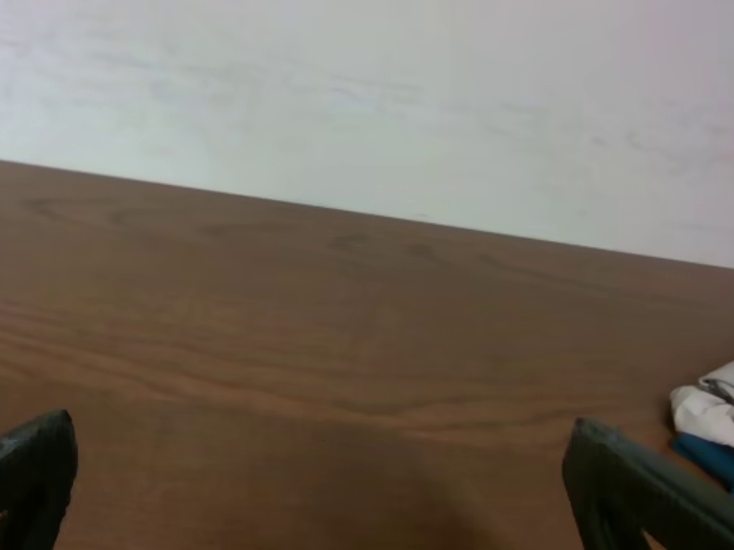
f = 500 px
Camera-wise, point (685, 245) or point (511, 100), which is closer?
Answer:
Point (511, 100).
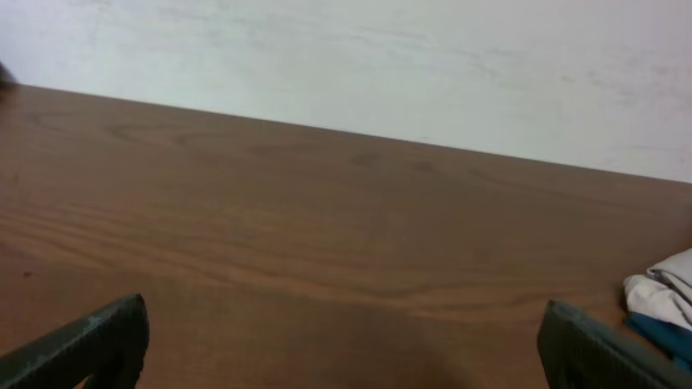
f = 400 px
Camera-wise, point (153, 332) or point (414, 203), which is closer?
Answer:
Point (153, 332).
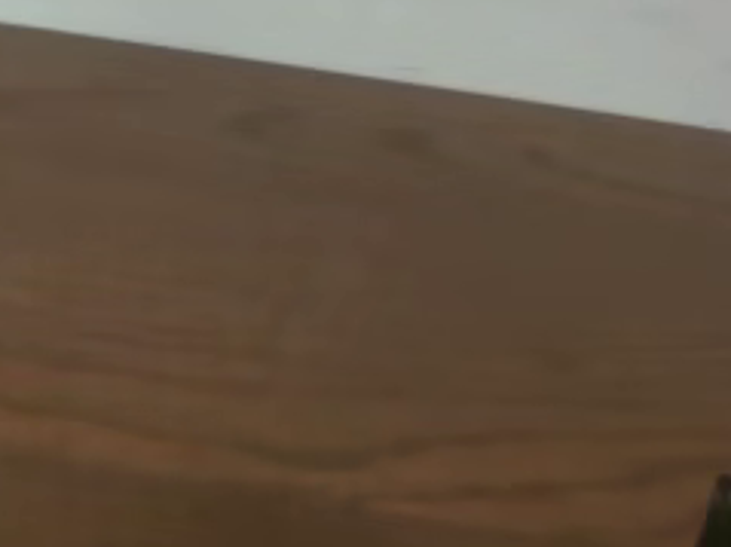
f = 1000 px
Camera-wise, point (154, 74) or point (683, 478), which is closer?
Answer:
Point (683, 478).
